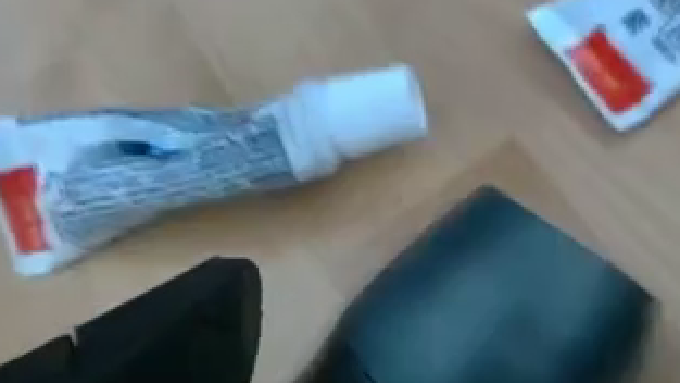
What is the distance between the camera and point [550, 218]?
13.5 cm
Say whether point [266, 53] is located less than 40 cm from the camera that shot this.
yes
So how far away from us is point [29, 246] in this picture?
16.8 cm
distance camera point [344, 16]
17.8 cm
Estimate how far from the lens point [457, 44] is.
16.2 cm
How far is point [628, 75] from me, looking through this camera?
13.9 cm
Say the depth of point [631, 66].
13.9 cm
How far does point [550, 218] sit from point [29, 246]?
11.5 cm
